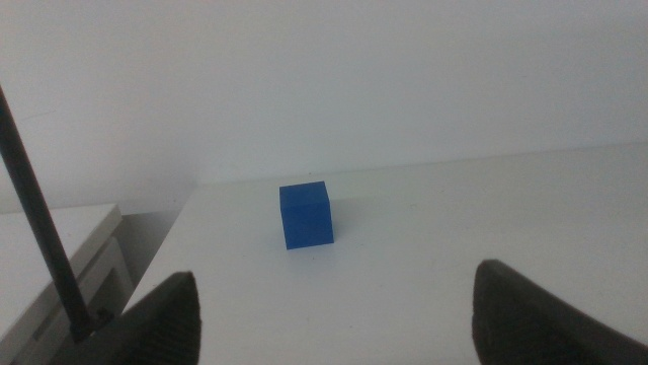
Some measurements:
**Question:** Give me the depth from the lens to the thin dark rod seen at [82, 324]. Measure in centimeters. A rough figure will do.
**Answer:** The camera is 48 centimeters from the thin dark rod seen at [82, 324].

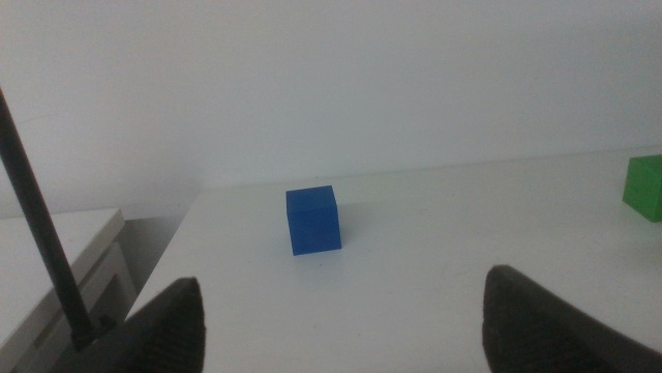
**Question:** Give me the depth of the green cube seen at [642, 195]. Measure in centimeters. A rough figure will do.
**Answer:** The camera is 49 centimeters from the green cube seen at [642, 195].

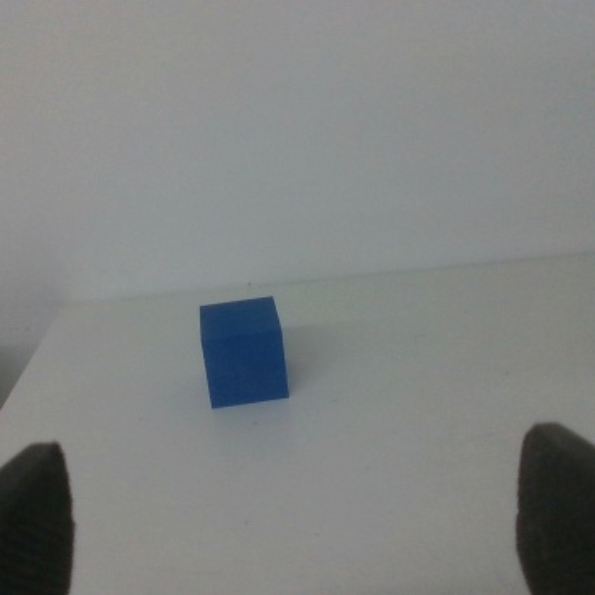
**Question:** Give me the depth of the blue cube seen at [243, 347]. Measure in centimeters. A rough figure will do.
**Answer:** The camera is 47 centimeters from the blue cube seen at [243, 347].

